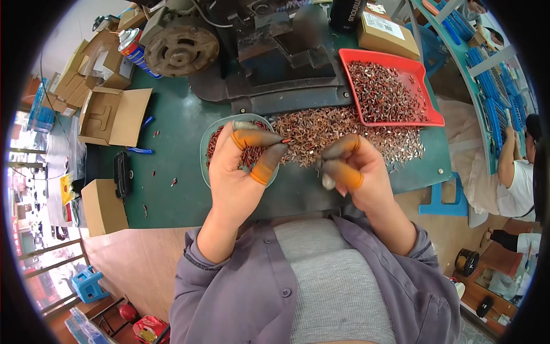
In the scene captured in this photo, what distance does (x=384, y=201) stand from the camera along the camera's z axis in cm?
19.8

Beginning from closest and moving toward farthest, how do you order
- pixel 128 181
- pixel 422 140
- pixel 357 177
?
1. pixel 357 177
2. pixel 422 140
3. pixel 128 181

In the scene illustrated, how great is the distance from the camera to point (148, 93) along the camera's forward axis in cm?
29.2

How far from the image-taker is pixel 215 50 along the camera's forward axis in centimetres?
21.6

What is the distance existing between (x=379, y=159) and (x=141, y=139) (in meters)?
0.47

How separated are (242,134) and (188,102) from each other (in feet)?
0.80

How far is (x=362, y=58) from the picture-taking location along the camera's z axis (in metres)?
0.28

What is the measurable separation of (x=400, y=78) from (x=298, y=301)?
46.7cm

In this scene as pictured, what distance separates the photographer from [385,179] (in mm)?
194

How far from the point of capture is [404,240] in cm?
22.8

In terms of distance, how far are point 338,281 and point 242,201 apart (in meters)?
0.14

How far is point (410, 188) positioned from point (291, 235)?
0.872ft

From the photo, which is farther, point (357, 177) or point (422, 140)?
point (422, 140)

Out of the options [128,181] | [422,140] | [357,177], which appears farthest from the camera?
[128,181]

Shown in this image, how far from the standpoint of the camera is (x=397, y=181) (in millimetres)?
296

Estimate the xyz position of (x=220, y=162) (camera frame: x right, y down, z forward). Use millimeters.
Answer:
(-60, -20, 175)

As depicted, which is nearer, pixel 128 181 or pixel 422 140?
pixel 422 140

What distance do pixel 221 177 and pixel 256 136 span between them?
55 mm

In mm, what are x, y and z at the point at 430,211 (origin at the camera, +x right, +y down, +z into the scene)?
(1125, 219, 933)

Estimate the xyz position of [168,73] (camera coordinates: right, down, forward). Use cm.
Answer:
(-20.0, -19.7, 22.7)

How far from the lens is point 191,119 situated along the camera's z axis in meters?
0.31

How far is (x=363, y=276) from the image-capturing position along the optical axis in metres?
0.16
